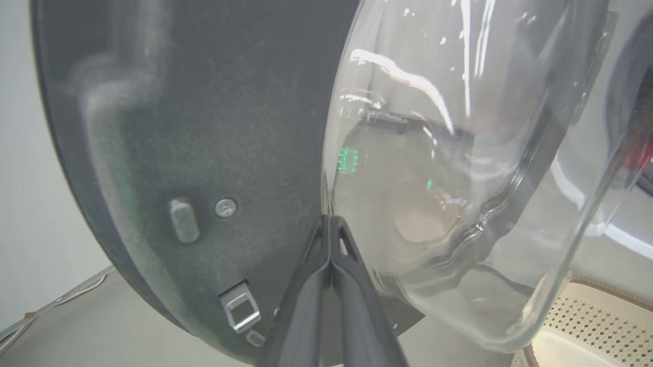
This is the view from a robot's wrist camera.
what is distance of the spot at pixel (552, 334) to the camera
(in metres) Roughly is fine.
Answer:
Its depth is about 0.45 m.
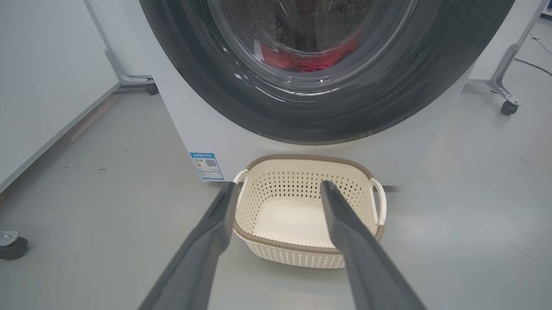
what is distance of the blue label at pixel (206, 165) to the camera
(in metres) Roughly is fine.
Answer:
Its depth is about 0.58 m.
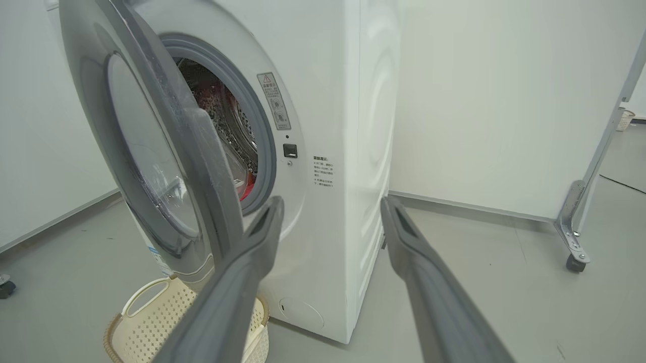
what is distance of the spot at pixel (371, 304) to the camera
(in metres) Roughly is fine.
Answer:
Its depth is about 0.64 m.
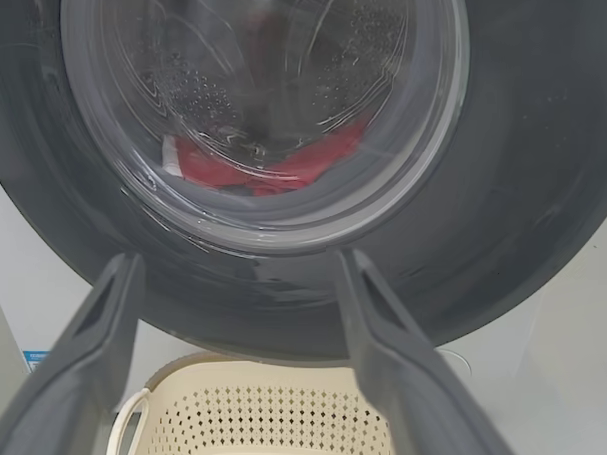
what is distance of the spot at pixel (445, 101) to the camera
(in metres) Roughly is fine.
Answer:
Its depth is about 0.40 m.
